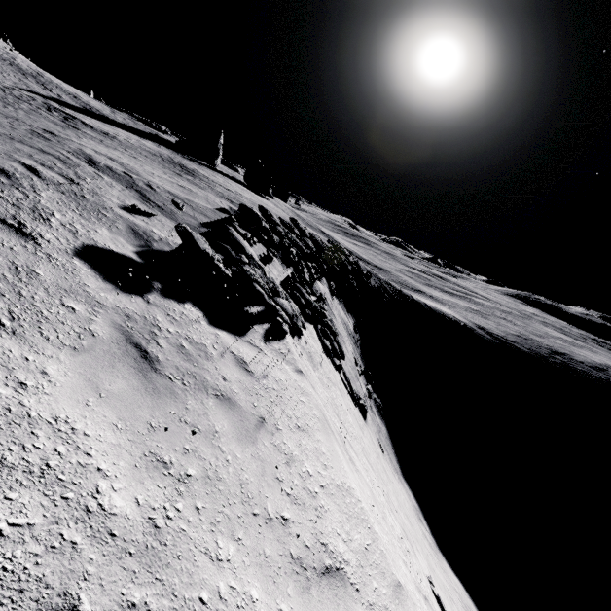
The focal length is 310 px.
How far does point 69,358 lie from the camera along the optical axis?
11.0 ft

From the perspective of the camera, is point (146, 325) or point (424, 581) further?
point (424, 581)

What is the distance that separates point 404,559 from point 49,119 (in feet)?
88.2

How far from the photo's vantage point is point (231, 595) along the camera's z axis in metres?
2.70

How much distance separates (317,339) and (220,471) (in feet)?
34.9

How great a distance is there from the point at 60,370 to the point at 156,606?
89.2 inches

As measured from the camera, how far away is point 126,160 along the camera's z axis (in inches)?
654

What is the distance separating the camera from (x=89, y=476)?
2554 millimetres

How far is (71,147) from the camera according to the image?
39.2 feet

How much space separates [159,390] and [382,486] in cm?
1037

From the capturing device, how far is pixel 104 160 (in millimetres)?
12922

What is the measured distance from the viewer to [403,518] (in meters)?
13.3

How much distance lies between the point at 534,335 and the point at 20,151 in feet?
320

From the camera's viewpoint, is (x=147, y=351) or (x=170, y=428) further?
(x=147, y=351)

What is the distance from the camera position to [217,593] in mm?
2623

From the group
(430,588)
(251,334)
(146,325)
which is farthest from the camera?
(430,588)

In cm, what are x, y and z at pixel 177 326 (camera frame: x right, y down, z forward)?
(-216, 35, 523)

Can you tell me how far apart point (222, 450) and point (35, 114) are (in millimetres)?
24081

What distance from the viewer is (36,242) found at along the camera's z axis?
14.2ft

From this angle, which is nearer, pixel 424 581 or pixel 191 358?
pixel 191 358

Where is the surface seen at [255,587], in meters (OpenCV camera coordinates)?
(-0.48, 2.70, 2.96)

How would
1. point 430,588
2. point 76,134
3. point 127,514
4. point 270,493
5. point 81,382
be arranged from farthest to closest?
point 76,134, point 430,588, point 270,493, point 81,382, point 127,514

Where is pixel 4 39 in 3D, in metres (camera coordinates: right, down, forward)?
(-74.45, -65.65, 77.24)
